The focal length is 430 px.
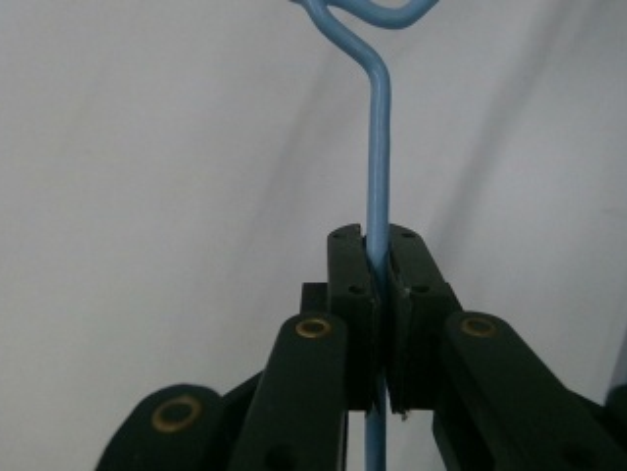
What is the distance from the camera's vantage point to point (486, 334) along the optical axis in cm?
6.8

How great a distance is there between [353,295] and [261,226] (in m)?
0.091

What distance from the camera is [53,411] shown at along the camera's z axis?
174mm

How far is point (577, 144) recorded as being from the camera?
134 mm

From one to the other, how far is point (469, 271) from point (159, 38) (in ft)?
0.588

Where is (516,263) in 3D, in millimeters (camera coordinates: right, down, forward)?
(64, 9, 132)

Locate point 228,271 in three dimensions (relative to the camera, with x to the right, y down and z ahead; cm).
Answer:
(-3.3, 1.4, 16.4)

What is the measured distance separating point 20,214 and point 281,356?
0.199 m

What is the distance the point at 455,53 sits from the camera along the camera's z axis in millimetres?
156

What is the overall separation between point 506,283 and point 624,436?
0.081 meters

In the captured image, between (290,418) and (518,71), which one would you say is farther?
(518,71)

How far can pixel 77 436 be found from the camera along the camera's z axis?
0.168m

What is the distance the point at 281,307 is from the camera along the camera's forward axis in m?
0.154

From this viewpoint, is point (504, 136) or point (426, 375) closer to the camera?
point (426, 375)

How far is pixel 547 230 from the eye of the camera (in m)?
0.131

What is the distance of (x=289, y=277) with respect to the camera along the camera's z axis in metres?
0.155
